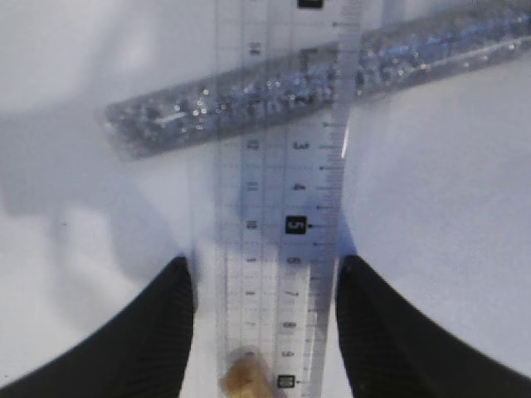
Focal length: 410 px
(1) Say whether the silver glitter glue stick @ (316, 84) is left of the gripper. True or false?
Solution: false
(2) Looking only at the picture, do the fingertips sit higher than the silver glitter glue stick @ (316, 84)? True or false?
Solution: false
